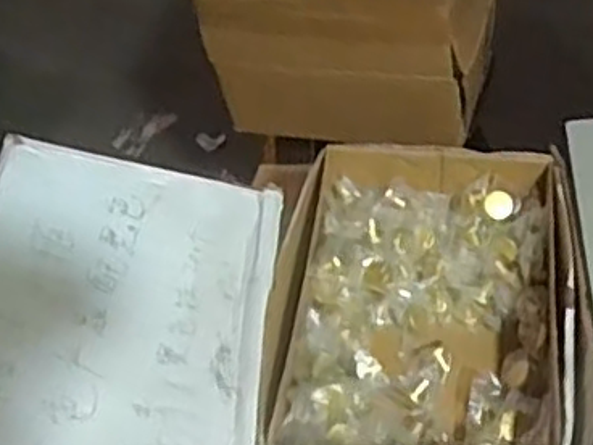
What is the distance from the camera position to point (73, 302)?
626 mm

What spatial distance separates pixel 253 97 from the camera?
3.729 feet

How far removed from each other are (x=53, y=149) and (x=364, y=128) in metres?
0.52

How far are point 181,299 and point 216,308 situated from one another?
2.5cm

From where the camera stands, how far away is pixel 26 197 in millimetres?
658

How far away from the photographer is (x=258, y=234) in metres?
0.70

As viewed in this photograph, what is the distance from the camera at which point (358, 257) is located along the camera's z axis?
2.306 feet

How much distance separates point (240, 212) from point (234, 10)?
0.41 meters

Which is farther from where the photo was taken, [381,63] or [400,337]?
[381,63]

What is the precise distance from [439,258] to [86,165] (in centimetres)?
27.4

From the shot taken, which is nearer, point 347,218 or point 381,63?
point 347,218

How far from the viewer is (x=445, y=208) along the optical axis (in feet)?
2.54

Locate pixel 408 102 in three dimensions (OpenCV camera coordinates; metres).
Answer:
(0.137, -0.146, 1.115)

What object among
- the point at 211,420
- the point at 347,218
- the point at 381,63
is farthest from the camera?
the point at 381,63

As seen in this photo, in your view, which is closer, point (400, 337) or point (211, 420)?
point (211, 420)

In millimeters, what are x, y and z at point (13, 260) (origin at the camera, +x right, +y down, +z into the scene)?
(-177, 24, 626)

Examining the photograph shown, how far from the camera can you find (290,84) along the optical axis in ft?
3.66

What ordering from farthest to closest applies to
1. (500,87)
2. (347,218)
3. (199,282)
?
(500,87) > (347,218) > (199,282)

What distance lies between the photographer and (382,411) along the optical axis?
0.65 m

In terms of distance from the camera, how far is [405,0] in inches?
38.49

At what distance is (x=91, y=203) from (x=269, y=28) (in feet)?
1.48

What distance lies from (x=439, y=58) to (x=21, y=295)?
1.925 feet

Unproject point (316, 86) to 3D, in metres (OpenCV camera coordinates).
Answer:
(0.026, -0.163, 1.117)
